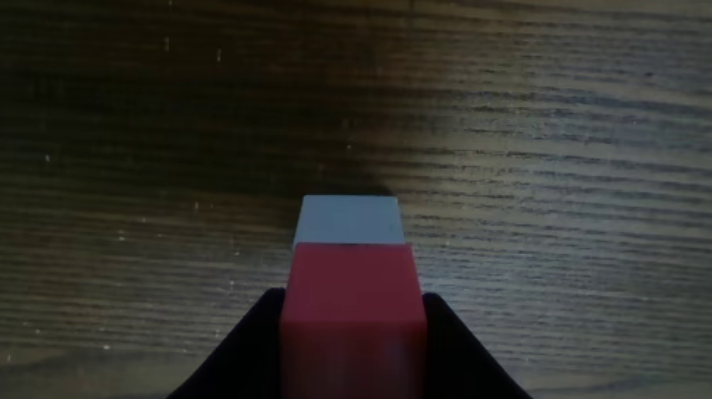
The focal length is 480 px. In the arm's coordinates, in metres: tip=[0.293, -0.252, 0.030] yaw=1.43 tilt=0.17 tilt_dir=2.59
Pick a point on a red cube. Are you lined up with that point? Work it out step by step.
Red cube: at (353, 279)
Where the gripper would land: (347, 320)
Error right in the picture ≈ 0.002 m
Error up in the picture ≈ 0.009 m
Picture right, in the arm's axes = (cos(yaw), sin(yaw)) = (cos(1.43), sin(1.43)) = (0.140, 0.990)
Picture up, in the arm's axes = (-sin(yaw), cos(yaw)) = (-0.990, 0.140)
Move = error right * picture right + error up * picture up = 0.002 * (0.140, 0.990) + 0.009 * (-0.990, 0.140) = (-0.009, 0.003) m
Target = tip + move = (0.293, -0.252) + (-0.009, 0.003) = (0.284, -0.249) m
Length of the move = sqrt((-0.009)^2 + 0.003^2) = 0.009 m
Lined up (within 0.02 m)? 0.009 < 0.02, so yes
